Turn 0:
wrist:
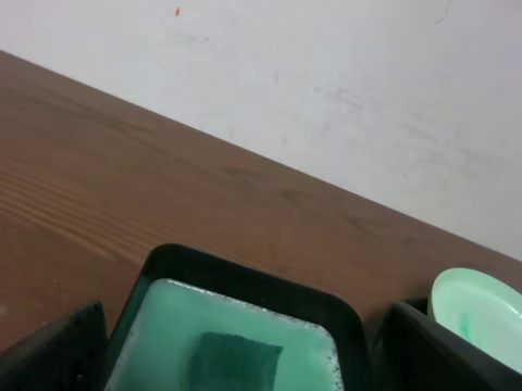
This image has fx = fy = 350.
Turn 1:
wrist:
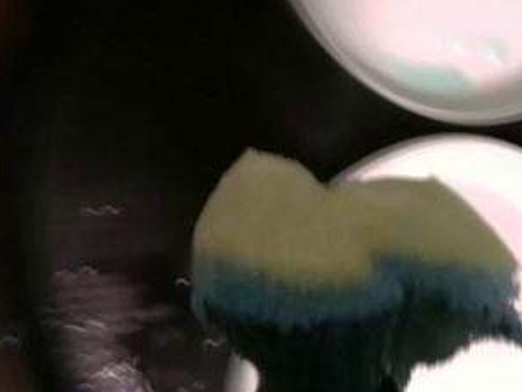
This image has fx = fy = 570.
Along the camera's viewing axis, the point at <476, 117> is 22.6 cm out.
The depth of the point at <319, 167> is 22.0 cm.
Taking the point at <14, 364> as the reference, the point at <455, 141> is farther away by 3.6 cm.
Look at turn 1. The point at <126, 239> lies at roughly 20.2 cm from the camera.
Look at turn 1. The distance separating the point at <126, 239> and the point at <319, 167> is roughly 7.6 cm.
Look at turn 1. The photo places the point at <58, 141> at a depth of 19.4 cm.
